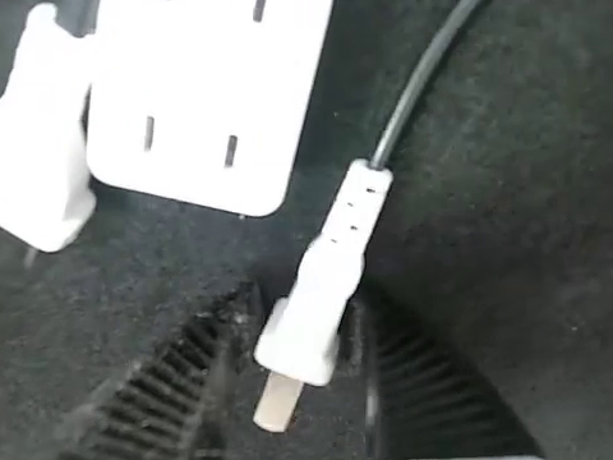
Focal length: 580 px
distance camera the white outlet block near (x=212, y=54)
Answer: Around 7.6cm.
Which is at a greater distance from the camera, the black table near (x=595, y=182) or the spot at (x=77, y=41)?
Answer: Probably the black table near (x=595, y=182).
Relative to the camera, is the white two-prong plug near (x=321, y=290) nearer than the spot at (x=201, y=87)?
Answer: Nope
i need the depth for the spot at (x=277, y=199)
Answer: Looks like 8.5cm.
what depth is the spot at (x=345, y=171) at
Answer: Approximately 10.5cm.
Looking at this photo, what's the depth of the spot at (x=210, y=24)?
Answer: Roughly 7.5cm from the viewpoint.
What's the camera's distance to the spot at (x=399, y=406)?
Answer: The camera is 9.1cm from the spot at (x=399, y=406).
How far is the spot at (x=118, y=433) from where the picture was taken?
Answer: Approximately 8.6cm.
